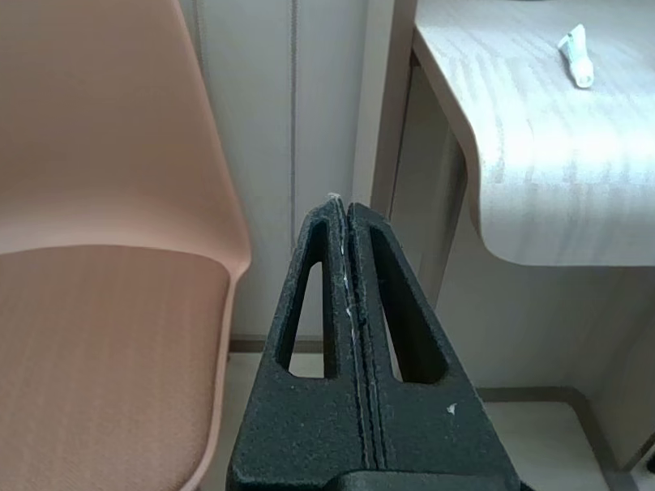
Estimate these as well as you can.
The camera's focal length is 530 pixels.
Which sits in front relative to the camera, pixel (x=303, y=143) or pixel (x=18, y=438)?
Pixel (x=18, y=438)
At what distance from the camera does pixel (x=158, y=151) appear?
586 mm
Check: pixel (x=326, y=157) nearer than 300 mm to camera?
No
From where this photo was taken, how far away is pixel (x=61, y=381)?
469 mm
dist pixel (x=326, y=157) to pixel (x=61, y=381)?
443 mm
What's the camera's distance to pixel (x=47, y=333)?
510 mm
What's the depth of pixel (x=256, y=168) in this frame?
750 mm
